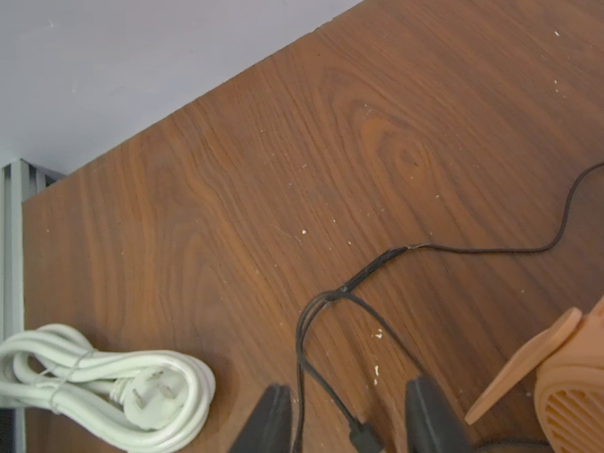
How far does the arm still need to advance before the fingertips are even with the loose USB plug seen at (372,451)? Answer: Approximately 5.2 cm
Camera view: the loose USB plug seen at (372,451) left or right of the gripper? Answer: Right
